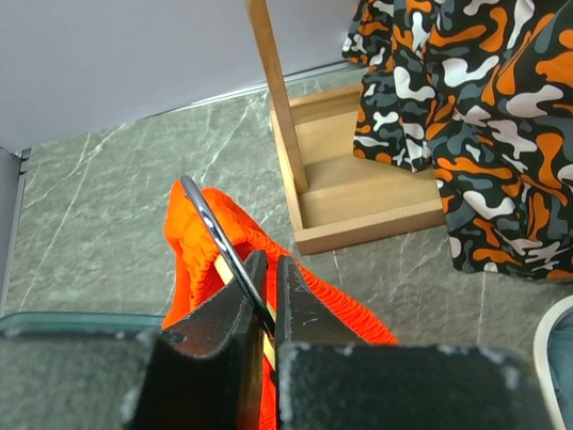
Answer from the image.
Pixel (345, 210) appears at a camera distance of 60.2 cm.
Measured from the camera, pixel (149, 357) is 3.5 cm away.
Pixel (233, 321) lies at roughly 8.6 cm from the camera.
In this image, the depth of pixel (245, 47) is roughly 68.3 cm.
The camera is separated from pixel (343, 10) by 65.8 cm.
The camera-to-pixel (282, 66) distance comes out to 73.6 cm.
